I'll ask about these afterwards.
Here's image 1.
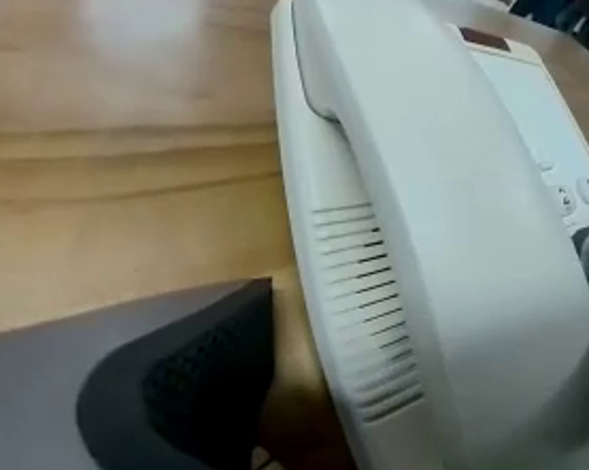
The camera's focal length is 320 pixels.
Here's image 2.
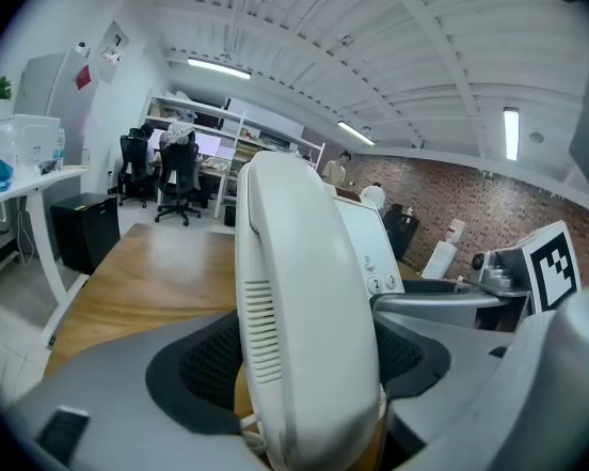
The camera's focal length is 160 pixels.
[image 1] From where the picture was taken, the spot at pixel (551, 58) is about 13.1 inches away.
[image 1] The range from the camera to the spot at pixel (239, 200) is 5.7 inches.
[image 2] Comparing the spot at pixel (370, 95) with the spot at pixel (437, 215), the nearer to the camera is the spot at pixel (370, 95).
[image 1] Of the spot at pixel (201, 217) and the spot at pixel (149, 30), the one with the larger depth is the spot at pixel (149, 30).
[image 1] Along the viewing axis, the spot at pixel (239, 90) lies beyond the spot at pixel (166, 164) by 1.0 inches.
